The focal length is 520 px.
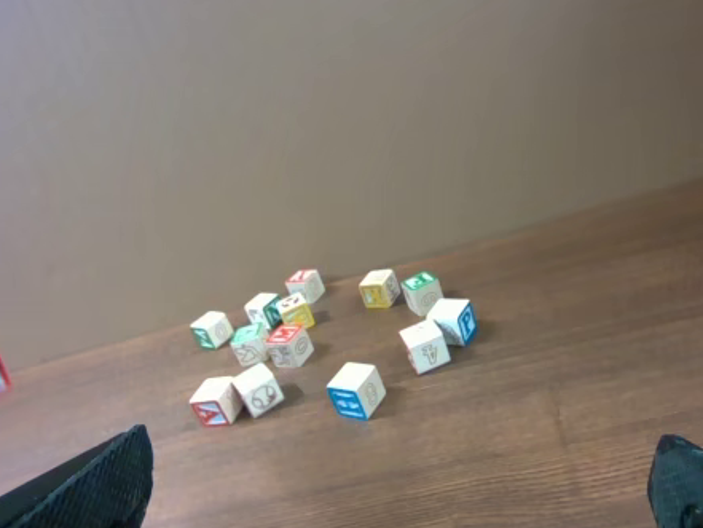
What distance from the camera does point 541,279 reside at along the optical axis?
1.598 feet

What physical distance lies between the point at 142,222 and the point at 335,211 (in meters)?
0.230

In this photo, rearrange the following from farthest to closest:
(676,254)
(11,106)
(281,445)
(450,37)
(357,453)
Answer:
(11,106), (450,37), (676,254), (281,445), (357,453)

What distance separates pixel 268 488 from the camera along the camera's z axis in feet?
1.208

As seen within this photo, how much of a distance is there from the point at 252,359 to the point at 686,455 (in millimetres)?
480

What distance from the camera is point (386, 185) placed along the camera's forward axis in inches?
23.53

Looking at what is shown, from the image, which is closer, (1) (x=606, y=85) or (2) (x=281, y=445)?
(2) (x=281, y=445)

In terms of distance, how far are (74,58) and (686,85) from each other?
648 millimetres

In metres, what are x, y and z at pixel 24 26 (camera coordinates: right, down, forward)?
(-0.327, -0.240, 0.555)

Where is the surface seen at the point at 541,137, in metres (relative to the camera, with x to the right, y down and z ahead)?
(0.213, -0.141, 0.560)

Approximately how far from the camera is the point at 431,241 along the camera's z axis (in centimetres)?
62.3

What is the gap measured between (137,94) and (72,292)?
0.900 ft

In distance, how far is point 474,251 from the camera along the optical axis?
1.940ft

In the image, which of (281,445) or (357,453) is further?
(281,445)

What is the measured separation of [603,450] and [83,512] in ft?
0.969

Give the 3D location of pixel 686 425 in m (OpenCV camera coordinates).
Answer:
(0.199, 0.096, 0.286)

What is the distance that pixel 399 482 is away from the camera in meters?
0.329

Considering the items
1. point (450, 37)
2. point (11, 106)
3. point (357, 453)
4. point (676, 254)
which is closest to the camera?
point (357, 453)

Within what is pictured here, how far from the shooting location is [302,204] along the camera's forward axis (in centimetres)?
61.6

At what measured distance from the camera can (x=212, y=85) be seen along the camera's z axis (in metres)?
0.565

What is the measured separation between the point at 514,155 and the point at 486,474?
378 mm

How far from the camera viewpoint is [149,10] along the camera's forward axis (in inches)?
21.18
